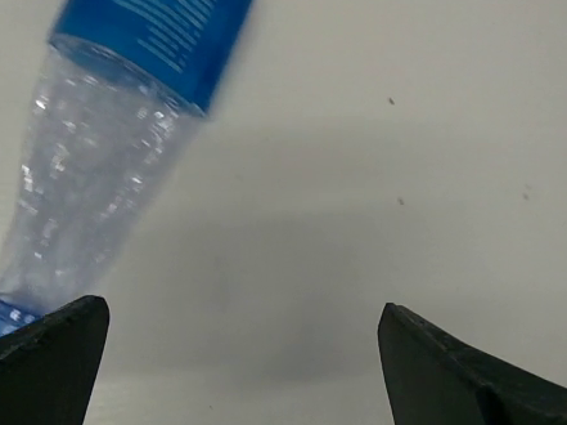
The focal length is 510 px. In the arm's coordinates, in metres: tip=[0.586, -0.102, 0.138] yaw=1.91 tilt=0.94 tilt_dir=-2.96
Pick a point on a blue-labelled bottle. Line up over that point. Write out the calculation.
Blue-labelled bottle: pixel (153, 13)
Where the gripper would land: (201, 297)
Offset right in the image: about -0.027 m
Offset up in the image: about 0.117 m
Image right, in the arm's axes = (cos(yaw), sin(yaw)) = (cos(1.91), sin(1.91)) = (-0.333, 0.943)
Image up, in the arm's axes = (-sin(yaw), cos(yaw)) = (-0.943, -0.333)
Move = offset right * image right + offset up * image up = -0.027 * (-0.333, 0.943) + 0.117 * (-0.943, -0.333) = (-0.101, -0.064) m
Goal = tip + move = (0.586, -0.102) + (-0.101, -0.064) = (0.485, -0.166) m
Distance to move = sqrt((-0.101)^2 + (-0.064)^2) = 0.120 m
Lined up before the move (within 0.02 m)? 0.120 >= 0.02, so no
